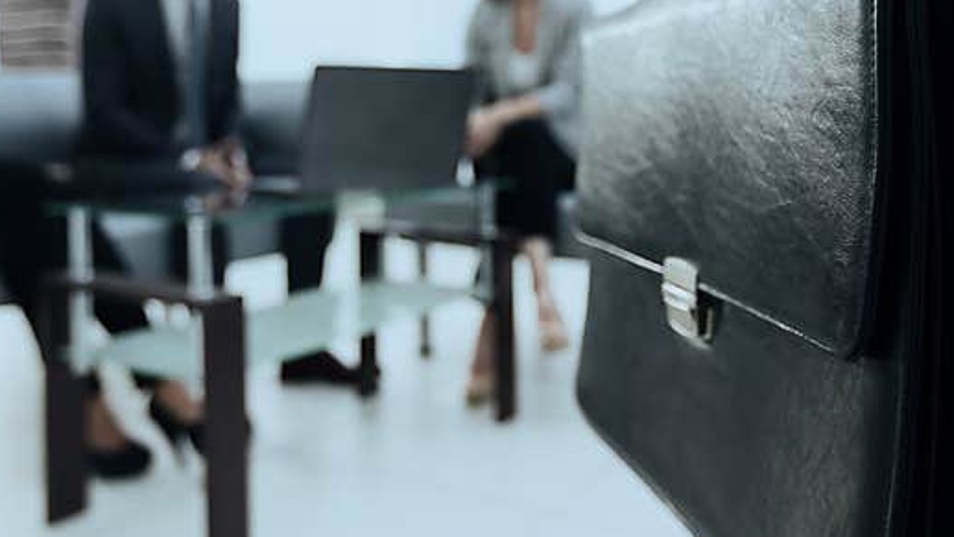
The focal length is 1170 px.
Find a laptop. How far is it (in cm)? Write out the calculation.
Pixel: (379, 130)
Opposite edges: (251, 185), (473, 96)
Apparent span = √((473 - 251)² + (185 - 96)²) = 239 px
Physical span ≈ 39.8 cm
Distance from the camera = focal length · physical span / apparent span = 1170 · 39.8 / 239 = 194.8 cm
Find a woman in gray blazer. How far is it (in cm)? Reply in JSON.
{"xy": [524, 106], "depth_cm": 251.2}
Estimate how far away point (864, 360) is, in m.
0.72
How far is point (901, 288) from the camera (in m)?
0.71
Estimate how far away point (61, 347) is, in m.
1.63
